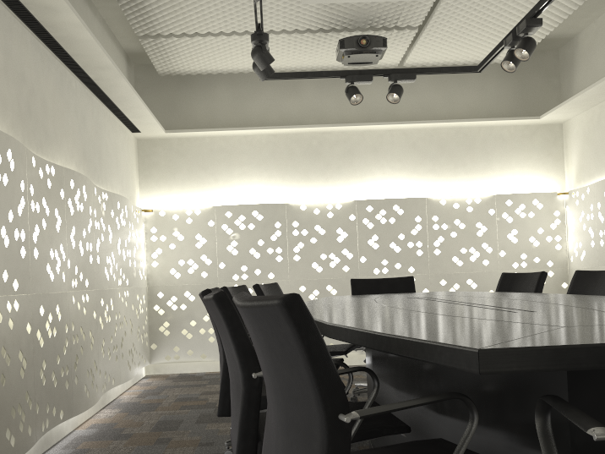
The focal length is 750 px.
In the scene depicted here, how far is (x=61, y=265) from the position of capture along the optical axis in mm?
3735

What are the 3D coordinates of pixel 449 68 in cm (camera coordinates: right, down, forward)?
(95, -103, 492)

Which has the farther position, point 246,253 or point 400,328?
point 246,253

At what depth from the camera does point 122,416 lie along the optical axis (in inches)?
173

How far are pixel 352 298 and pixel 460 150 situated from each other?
3.08 metres

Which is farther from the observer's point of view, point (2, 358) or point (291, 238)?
point (291, 238)

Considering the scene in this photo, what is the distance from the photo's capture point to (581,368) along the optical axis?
1.19 m

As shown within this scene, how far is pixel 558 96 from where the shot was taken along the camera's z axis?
663cm

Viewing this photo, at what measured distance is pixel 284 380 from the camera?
1.38 m

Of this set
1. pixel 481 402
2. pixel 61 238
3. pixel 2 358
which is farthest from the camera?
pixel 61 238

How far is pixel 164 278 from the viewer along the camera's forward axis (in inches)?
246

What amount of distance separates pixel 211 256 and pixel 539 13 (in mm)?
3389

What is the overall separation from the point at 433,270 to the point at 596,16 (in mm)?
2332

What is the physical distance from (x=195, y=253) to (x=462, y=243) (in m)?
2.26

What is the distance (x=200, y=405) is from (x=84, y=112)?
1.96 metres

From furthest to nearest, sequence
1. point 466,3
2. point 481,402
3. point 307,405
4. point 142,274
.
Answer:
point 142,274 → point 466,3 → point 481,402 → point 307,405

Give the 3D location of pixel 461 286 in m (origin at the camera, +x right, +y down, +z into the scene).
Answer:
(1.35, 0.50, 6.33)

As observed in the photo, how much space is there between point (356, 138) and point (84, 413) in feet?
11.1

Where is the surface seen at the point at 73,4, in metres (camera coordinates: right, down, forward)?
(-1.37, -1.33, 4.56)

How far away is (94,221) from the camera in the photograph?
178 inches

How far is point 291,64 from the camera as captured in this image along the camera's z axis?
6115mm

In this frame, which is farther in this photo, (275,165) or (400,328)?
(275,165)

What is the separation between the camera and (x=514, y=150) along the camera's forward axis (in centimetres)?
659
